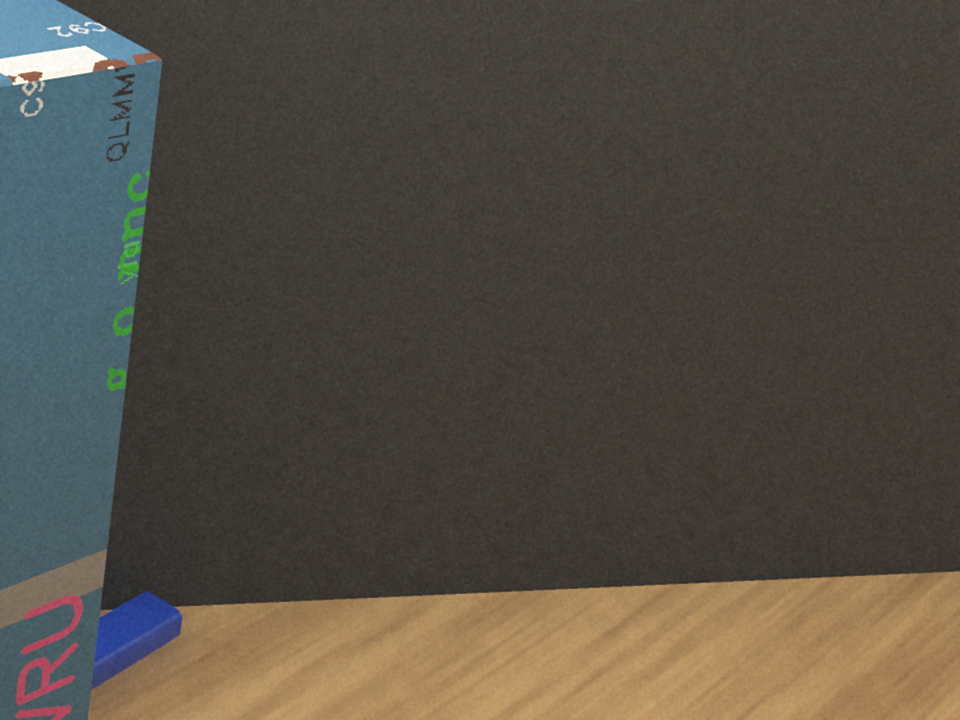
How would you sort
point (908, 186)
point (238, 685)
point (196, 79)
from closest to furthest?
point (196, 79) → point (238, 685) → point (908, 186)

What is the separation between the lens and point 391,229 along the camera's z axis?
45.0 centimetres

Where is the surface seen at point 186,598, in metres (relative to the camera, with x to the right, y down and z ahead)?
(-0.074, 0.060, 0.485)

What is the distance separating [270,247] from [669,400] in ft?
0.398

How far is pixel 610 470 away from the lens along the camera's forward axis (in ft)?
1.668

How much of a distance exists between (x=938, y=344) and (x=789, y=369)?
0.148ft

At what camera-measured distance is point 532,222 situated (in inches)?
18.17

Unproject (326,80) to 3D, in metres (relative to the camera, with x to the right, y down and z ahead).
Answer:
(-0.034, -0.062, 0.425)

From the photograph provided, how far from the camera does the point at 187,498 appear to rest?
470mm

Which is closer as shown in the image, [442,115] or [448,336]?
[442,115]

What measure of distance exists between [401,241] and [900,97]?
0.432ft

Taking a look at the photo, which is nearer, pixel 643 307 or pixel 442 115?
pixel 442 115

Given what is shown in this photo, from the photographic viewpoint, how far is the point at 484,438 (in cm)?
49.0

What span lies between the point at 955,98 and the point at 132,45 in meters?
0.237

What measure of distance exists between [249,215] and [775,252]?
13.9 cm

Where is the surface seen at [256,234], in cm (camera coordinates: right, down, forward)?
(-5.1, -2.9, 43.9)

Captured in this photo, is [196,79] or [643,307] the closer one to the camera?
[196,79]

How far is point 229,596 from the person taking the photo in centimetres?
48.9

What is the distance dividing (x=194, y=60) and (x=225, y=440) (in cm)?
9.9

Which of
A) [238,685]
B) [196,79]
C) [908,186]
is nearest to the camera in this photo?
[196,79]

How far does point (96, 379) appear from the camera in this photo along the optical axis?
0.351m

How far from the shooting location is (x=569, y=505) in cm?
51.0

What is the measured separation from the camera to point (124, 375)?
0.356 metres
